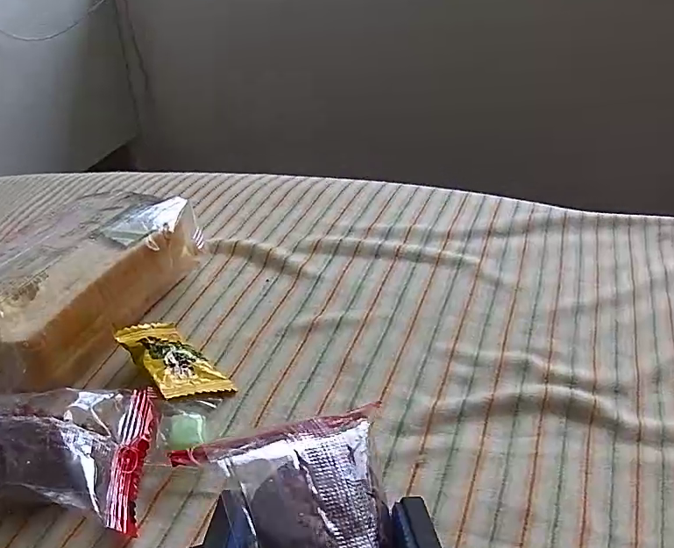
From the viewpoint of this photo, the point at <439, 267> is twenty-four centimetres away.
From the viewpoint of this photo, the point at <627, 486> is fourteen centimetres away.
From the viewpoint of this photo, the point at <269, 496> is ten centimetres away.
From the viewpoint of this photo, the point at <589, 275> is twenty-three centimetres away.
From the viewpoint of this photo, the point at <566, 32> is fifty-six centimetres away.
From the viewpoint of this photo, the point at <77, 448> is fourteen centimetres away.
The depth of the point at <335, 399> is eighteen centimetres.
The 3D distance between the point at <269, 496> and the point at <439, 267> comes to sixteen centimetres.
